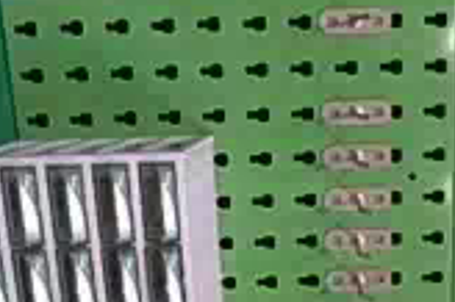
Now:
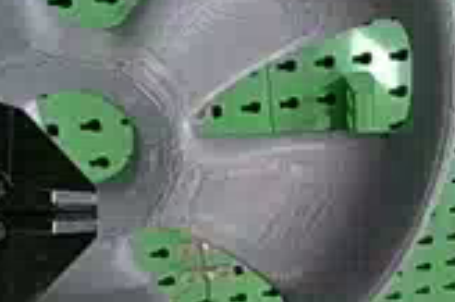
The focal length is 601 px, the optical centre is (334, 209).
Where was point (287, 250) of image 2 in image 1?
out of view
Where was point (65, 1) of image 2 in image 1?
[270, 281]
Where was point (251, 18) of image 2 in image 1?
out of view
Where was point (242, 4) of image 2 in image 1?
out of view
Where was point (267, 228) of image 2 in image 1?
out of view
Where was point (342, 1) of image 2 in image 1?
out of view
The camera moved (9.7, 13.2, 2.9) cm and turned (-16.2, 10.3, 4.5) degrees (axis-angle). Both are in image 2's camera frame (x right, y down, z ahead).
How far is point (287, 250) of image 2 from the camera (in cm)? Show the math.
In image 1: out of view, so can't triangulate
Depth by eye ≈ 27.7 cm
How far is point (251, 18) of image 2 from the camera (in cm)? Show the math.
In image 1: out of view, so can't triangulate
Depth by eye ≈ 21.5 cm
